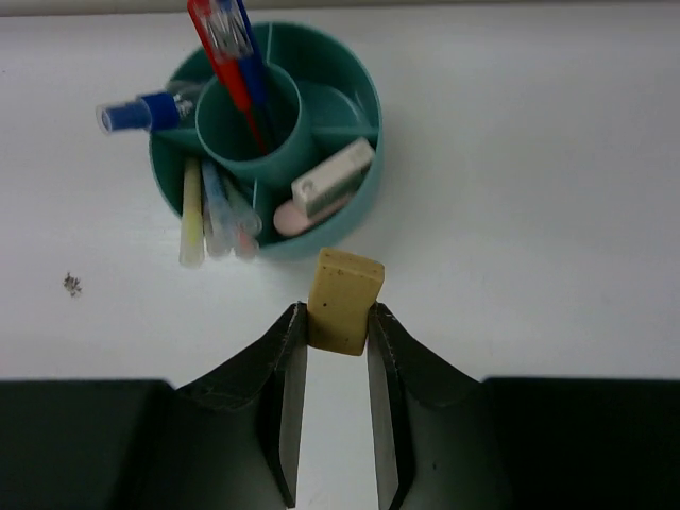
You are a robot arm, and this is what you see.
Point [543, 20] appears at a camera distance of 337 millimeters.
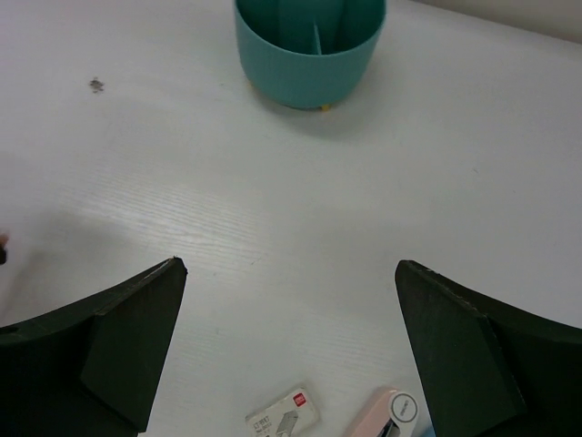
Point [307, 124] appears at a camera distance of 401 millimeters.
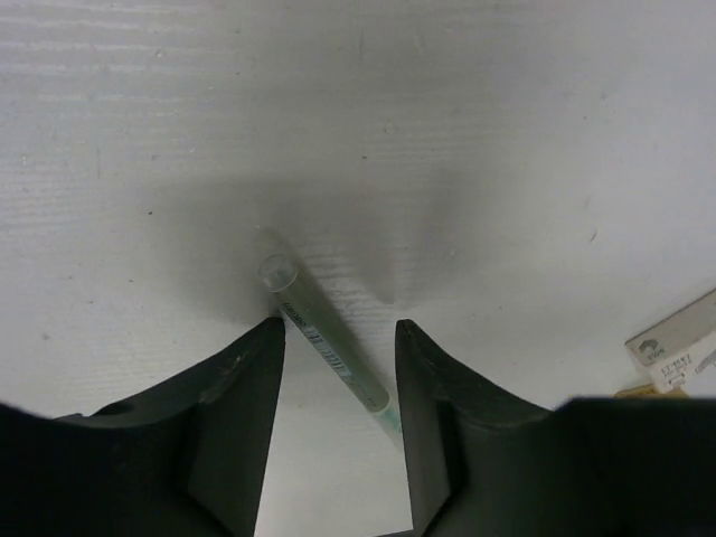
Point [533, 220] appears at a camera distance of 141 millimeters.
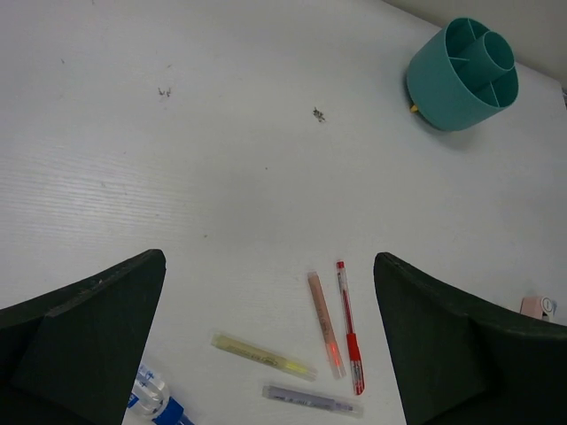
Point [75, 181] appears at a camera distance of 330 millimeters.
